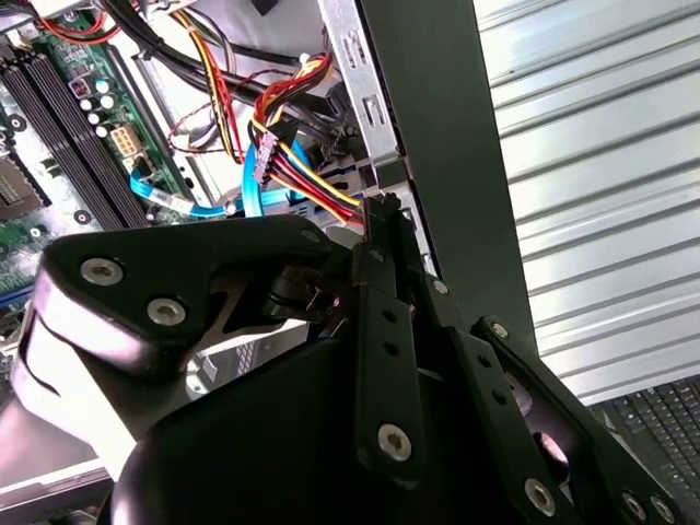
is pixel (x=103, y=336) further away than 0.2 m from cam nope
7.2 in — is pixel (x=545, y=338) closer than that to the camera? nope
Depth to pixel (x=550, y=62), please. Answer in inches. 12.4 in
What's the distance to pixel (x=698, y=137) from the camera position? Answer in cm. 34.7 cm
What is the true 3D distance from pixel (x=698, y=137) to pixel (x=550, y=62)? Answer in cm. 14.7 cm
